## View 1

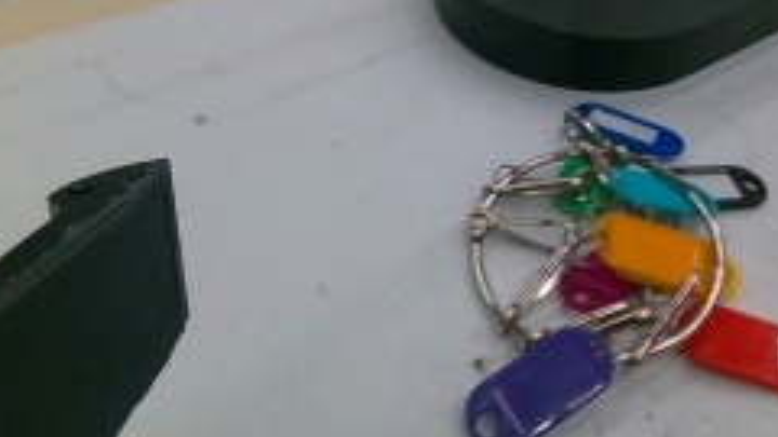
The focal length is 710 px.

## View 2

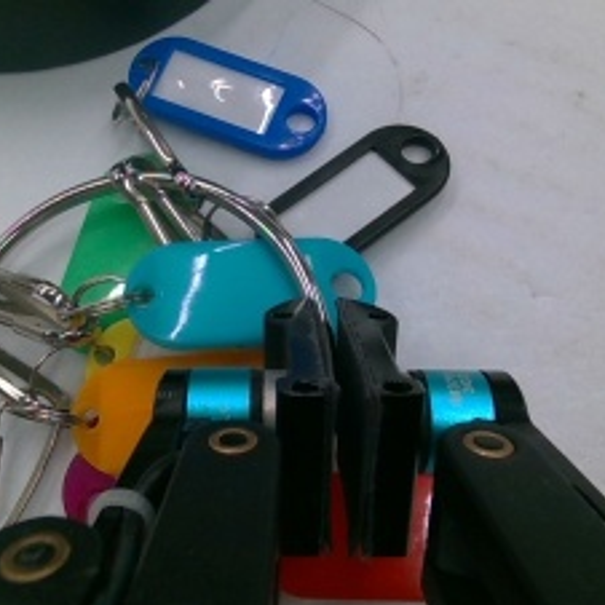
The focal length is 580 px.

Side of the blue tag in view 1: right.
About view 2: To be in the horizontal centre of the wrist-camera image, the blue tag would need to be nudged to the right.
